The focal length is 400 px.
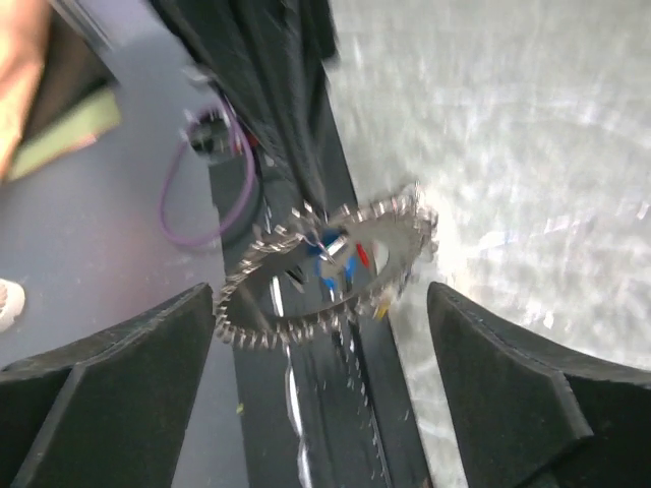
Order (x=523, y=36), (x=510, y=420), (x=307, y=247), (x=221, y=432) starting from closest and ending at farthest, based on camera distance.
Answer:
(x=510, y=420) < (x=307, y=247) < (x=221, y=432) < (x=523, y=36)

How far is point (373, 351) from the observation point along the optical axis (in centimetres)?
37.1

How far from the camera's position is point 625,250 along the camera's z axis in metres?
0.361

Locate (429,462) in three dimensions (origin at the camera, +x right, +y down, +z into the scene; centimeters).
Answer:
(7.8, 17.8, 32.2)

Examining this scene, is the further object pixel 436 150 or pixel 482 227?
pixel 436 150

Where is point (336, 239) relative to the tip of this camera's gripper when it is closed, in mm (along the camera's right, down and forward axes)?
(7, -20, 46)

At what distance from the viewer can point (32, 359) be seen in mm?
79

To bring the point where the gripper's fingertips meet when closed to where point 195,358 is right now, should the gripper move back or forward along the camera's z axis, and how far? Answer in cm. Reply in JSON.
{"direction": "back", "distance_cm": 1.9}

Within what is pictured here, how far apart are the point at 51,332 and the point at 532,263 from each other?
512mm

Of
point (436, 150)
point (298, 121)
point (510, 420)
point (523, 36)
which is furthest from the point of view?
point (523, 36)

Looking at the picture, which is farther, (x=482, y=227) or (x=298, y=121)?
(x=482, y=227)

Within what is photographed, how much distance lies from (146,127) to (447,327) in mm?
547

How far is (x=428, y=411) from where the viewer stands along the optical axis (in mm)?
338

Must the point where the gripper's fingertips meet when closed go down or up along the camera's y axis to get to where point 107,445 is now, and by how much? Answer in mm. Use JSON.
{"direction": "down", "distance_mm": 23}

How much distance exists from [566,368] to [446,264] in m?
0.326

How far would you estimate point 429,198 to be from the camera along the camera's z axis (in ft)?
1.388

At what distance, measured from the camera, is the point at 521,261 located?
37.6 centimetres

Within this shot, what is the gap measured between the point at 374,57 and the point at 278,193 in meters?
0.234

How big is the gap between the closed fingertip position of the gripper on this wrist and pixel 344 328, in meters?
0.240

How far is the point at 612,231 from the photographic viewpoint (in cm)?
37.1

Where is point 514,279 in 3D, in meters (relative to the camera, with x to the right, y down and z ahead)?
(0.168, 0.034, 0.370)

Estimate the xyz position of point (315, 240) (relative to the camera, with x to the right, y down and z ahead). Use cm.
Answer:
(-0.8, -0.1, 19.0)

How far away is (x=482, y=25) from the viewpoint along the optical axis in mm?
513

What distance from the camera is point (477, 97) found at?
0.466 meters

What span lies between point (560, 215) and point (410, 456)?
265 mm

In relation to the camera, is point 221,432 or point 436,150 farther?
point 436,150

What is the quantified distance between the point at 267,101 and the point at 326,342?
0.265m
